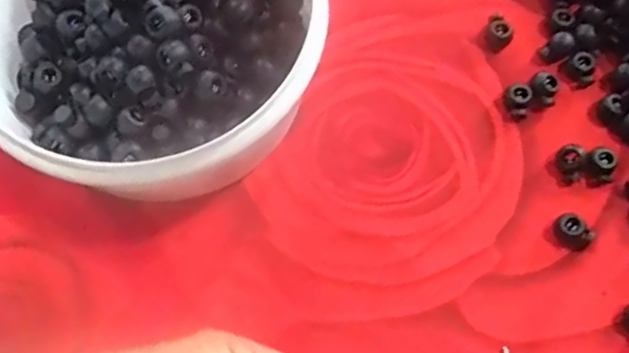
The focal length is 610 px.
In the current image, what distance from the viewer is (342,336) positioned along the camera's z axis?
0.986ft

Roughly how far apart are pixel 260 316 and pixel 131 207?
8.6 centimetres

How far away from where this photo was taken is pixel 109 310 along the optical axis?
300 mm

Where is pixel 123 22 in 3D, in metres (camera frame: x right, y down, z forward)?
(-0.089, -0.072, 0.287)

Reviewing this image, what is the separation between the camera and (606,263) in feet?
0.998

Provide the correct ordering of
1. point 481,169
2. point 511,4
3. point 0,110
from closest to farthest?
point 0,110 → point 481,169 → point 511,4

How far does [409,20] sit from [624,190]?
0.488 ft

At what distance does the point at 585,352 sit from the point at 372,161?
0.456 feet

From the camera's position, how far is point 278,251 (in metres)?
0.311

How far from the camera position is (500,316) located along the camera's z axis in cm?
29.9

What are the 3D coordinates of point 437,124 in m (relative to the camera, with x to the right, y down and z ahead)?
(0.067, -0.028, 0.331)

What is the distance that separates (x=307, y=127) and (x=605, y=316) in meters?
0.176

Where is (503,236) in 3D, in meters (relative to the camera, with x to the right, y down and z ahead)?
(0.097, 0.031, 0.312)

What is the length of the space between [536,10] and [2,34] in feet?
0.943

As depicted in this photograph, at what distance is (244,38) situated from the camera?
302mm

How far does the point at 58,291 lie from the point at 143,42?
0.426 ft

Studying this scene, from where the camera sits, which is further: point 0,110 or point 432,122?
point 432,122

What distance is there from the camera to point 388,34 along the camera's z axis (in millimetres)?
349

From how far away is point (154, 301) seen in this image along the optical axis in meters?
0.302

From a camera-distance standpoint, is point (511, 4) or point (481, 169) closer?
point (481, 169)

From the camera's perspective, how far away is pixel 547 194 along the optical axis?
319 millimetres

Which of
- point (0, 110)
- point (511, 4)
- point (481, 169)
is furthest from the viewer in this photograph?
point (511, 4)

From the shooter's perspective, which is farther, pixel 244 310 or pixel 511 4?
pixel 511 4
